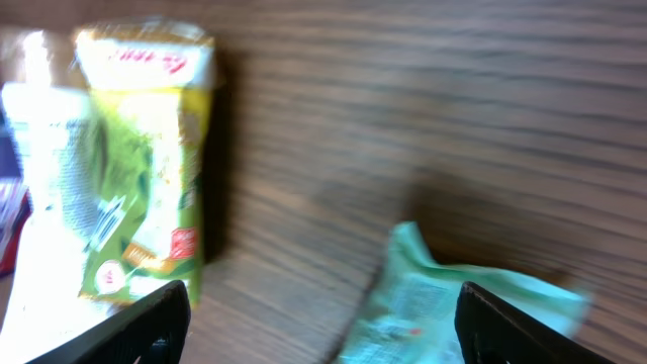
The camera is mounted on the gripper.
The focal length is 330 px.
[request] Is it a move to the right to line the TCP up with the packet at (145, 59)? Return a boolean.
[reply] false
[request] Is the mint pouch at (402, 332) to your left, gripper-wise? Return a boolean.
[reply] false
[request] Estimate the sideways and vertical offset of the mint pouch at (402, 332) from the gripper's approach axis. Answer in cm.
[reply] 4 to the right, 5 down
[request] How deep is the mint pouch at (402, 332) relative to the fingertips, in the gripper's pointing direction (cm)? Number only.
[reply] 3
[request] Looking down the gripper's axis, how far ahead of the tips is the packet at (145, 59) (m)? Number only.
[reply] 0.07
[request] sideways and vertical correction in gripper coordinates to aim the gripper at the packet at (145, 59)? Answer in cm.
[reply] 7 to the left, 6 up
